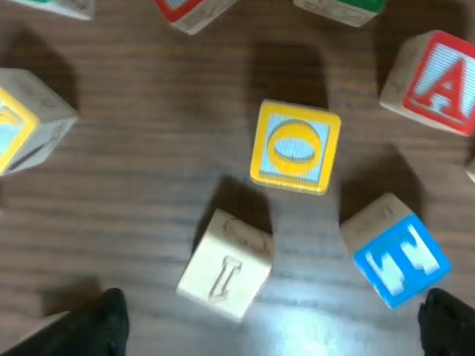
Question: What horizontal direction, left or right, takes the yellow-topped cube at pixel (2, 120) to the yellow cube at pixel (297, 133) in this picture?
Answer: Right.

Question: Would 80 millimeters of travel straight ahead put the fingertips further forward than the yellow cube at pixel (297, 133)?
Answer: Yes.

